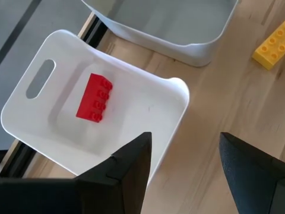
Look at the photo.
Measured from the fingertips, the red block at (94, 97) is 19.3 cm away.
